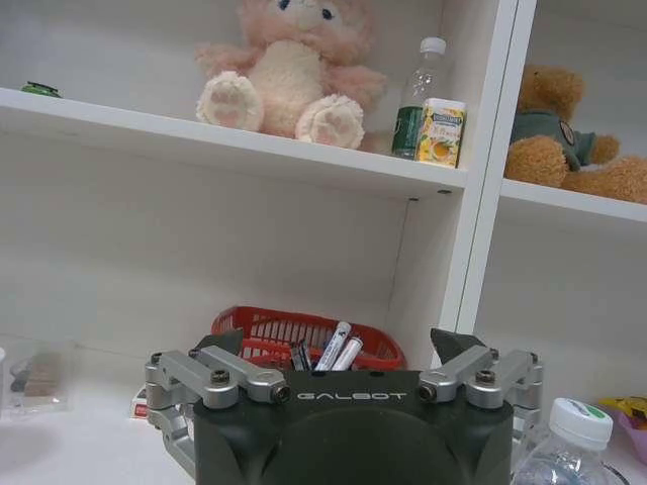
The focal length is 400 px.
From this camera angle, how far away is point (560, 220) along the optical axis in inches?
20.82

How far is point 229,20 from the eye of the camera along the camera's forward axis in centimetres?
62.1

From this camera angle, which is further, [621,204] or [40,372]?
[40,372]

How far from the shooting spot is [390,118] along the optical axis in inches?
24.76

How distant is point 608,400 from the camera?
658mm

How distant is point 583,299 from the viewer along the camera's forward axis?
2.192ft

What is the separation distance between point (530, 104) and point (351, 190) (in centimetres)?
27.8

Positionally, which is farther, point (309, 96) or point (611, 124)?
point (611, 124)

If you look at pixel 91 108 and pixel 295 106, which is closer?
pixel 91 108

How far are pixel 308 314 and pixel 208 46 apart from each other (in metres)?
0.411

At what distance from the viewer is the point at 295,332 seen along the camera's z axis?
0.640m

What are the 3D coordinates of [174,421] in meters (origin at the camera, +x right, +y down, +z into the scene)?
(-0.058, 0.071, 0.158)

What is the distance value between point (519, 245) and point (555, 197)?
266mm

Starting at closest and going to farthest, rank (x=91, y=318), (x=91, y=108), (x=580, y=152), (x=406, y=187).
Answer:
(x=91, y=108), (x=406, y=187), (x=580, y=152), (x=91, y=318)

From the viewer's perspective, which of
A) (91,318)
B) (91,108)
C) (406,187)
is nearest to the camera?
(91,108)

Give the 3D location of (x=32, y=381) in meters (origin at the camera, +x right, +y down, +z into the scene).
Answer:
(-0.355, 0.168, 0.485)

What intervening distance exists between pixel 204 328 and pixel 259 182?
0.836 ft

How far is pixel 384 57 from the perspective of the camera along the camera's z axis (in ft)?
2.065

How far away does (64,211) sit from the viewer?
24.86 inches

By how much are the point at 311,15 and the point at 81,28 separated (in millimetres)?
386

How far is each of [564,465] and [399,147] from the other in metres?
0.375

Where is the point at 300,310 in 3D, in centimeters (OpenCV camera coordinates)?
(-3.1, 10.6, 65.0)

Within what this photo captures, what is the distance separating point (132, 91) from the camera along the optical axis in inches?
24.59
